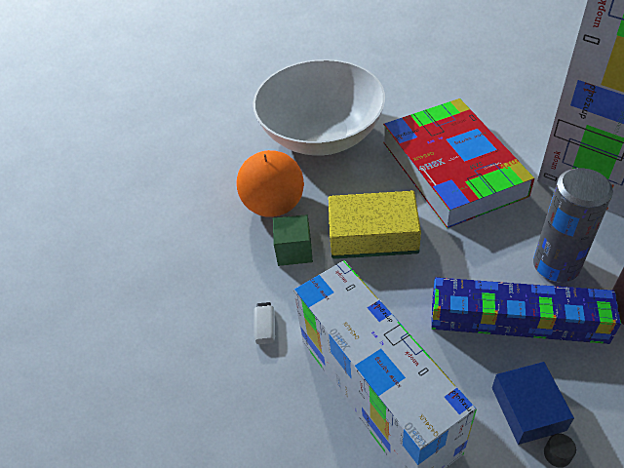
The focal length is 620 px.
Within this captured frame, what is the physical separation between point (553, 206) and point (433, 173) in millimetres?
179

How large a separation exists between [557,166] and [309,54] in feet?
1.48

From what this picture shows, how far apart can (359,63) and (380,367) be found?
596 mm

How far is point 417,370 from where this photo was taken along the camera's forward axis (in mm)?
528

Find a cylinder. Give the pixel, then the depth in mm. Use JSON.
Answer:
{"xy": [560, 450], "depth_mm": 553}

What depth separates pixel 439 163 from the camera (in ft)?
2.56

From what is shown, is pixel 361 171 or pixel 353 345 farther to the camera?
pixel 361 171

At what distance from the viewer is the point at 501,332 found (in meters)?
0.65

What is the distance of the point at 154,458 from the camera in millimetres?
603

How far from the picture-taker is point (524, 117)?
87.5cm

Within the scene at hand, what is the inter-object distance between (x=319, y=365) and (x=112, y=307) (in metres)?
0.25

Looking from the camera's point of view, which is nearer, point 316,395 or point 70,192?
point 316,395

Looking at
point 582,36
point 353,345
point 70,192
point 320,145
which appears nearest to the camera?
point 353,345

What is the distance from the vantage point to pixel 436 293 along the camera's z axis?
0.65 m

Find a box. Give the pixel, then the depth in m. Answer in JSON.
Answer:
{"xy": [383, 371], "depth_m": 0.529}

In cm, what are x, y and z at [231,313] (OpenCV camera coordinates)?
(-9.0, 8.9, 70.2)

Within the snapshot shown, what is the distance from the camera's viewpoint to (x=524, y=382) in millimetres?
587

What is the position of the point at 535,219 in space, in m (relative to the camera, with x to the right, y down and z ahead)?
(0.275, -0.017, 0.753)

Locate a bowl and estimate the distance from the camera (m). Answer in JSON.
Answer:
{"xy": [319, 105], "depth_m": 0.914}

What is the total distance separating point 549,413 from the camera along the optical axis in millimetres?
566
